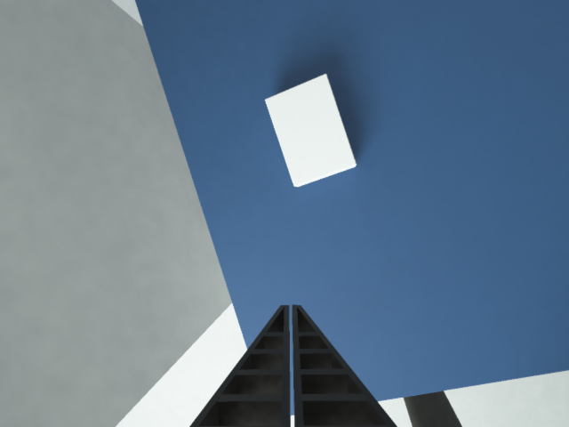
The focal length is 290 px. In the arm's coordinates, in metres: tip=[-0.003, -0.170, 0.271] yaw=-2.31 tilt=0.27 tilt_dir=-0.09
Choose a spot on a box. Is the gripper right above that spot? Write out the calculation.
Box: at (310, 131)
Going straight down, the gripper lands at: (324, 228)
Gap right in the picture: about -0.013 m
Gap up in the picture: about 0.120 m
Picture right, in the arm's axes = (cos(yaw), sin(yaw)) = (cos(-2.31), sin(-2.31)) = (-0.674, -0.739)
Picture up, in the arm's axes = (-sin(yaw), cos(yaw)) = (0.739, -0.674)
Move = gap right * picture right + gap up * picture up = -0.013 * (-0.674, -0.739) + 0.120 * (0.739, -0.674) = (0.097, -0.071) m
New position = tip + move = (-0.003, -0.170) + (0.097, -0.071) = (0.094, -0.241) m
Distance to move = sqrt(0.097^2 + (-0.071)^2) = 0.120 m
Lined up (within 0.02 m)? 0.120 >= 0.02, so no
